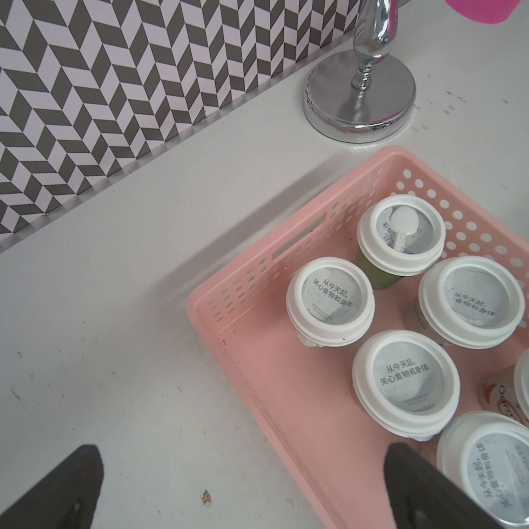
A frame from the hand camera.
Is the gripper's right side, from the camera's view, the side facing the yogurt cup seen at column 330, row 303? Yes
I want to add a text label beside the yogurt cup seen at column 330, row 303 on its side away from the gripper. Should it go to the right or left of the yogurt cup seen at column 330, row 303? Right
